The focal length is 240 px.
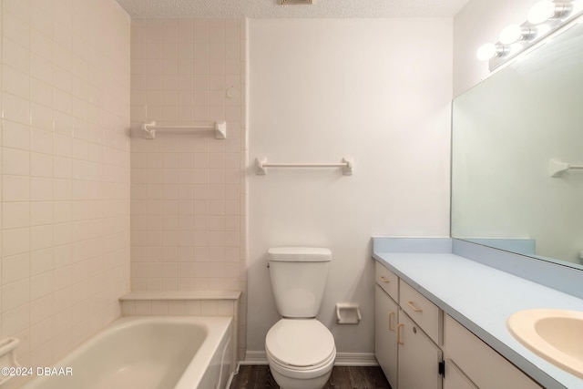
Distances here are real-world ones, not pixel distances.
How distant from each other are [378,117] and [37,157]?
188 centimetres

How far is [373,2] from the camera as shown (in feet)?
5.07

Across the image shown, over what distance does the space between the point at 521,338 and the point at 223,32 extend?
6.92 ft

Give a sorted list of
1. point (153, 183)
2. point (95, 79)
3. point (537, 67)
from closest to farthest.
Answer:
point (537, 67), point (95, 79), point (153, 183)

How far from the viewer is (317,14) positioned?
1.65 m

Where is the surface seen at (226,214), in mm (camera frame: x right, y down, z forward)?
(-452, 139, 1678)

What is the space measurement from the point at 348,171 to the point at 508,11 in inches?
46.8

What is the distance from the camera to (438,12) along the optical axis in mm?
1648

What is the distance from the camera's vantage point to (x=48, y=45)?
3.60 ft

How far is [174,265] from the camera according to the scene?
167cm

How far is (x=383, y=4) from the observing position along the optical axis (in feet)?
5.11

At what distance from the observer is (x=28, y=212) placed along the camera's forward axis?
1010 mm

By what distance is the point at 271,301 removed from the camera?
172 centimetres

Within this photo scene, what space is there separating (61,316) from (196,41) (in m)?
1.77

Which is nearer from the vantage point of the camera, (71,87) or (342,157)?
(71,87)

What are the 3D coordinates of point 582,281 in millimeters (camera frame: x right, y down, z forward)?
(1104, 328, 917)

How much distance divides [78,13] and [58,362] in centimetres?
174

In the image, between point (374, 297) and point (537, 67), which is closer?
point (537, 67)

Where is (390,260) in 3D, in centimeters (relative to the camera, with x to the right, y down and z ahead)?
(61, 41, 150)

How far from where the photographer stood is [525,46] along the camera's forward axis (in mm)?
1173

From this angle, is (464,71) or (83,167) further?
(464,71)

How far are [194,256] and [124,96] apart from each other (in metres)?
1.17

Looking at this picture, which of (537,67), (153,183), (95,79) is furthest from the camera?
(153,183)
